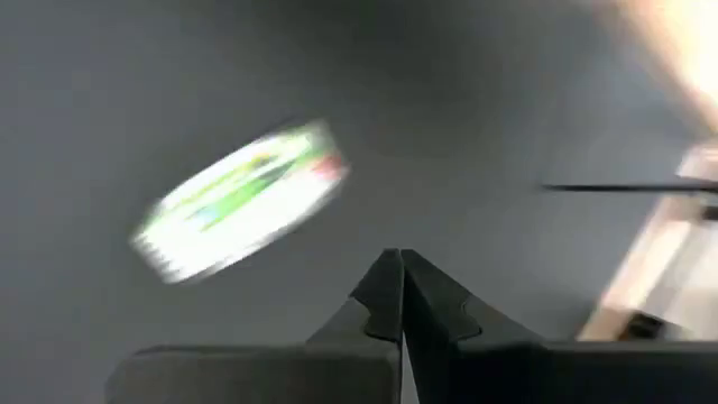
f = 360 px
Query: As seen in the photo, which lies farther from the camera: the spot at [408, 269] or the spot at [490, 211]?
Result: The spot at [490, 211]
Query: depth from camera for the spot at [221, 324]
Result: About 8.1 inches
Query: Tell me the distance from the viewpoint to the spot at [539, 330].
Result: About 13.0 inches
Query: Which is further off, the spot at [652, 225] or the spot at [491, 319]?
Result: The spot at [652, 225]
Query: How far apart are the spot at [491, 319] and the spot at [408, 269] in real space, point to point?
Result: About 1.1 inches
Query: Where along the depth axis is the spot at [138, 102], counting from the camera?
Result: About 7.0 inches
Query: how far is the spot at [138, 102] from the spot at [539, 330] in real life
Result: About 13.9 inches
